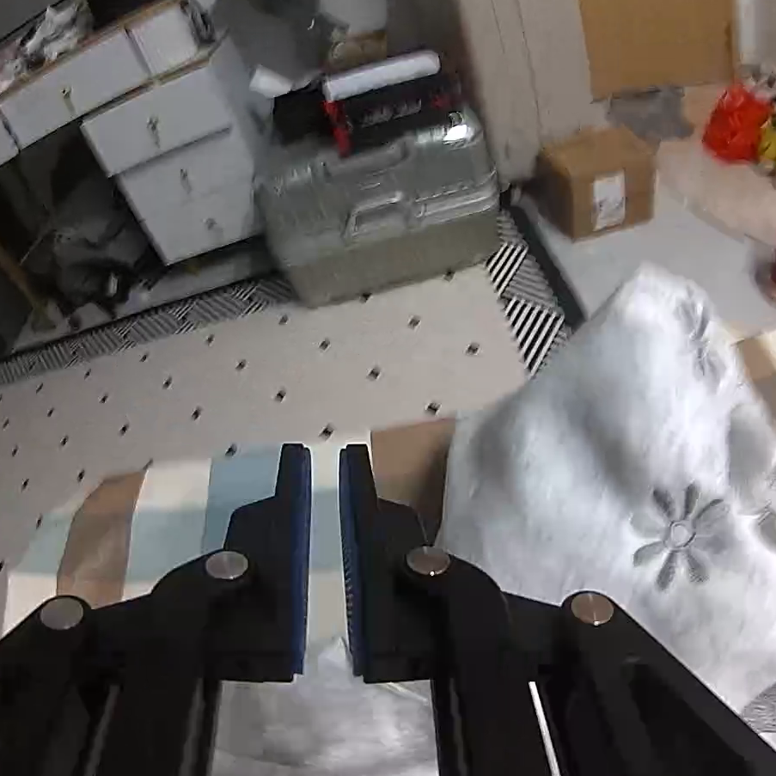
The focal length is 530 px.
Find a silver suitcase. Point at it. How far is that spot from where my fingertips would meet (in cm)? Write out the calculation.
Where the fingertips would meet: at (319, 469), depth: about 13.1 cm
Silver suitcase: at (379, 208), depth: about 99.5 cm
Forward = object depth - fingertip depth = 99.5 - 13.1 = 86.4 cm
Right of the fingertips: about 11.4 cm
Down from the fingertips: about -27.3 cm
Distance = sqrt(forward^2 + right^2 + down^2) = sqrt(86.4^2 + 11.4^2 + (-27.3)^2) = 91.3 cm
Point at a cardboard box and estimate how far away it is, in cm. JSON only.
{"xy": [598, 182], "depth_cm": 97.6}
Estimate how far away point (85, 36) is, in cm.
96.1
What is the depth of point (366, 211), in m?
1.001
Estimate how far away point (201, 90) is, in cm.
102.9
